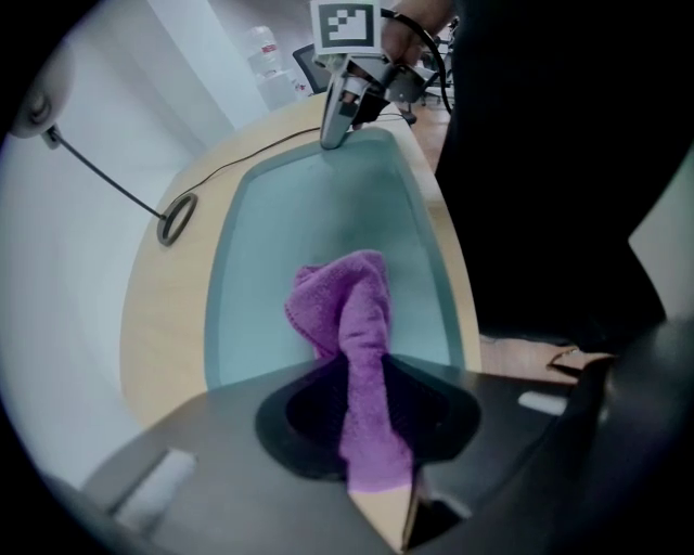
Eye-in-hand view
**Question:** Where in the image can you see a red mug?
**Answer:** no red mug in this image

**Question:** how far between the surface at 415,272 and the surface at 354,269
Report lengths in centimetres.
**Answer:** roughly 5.1 cm

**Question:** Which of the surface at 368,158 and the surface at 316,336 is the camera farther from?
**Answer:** the surface at 368,158

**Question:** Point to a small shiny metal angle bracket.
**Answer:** can't see any small shiny metal angle bracket

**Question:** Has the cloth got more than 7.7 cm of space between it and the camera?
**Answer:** yes

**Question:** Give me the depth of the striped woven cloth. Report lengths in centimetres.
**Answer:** no striped woven cloth visible

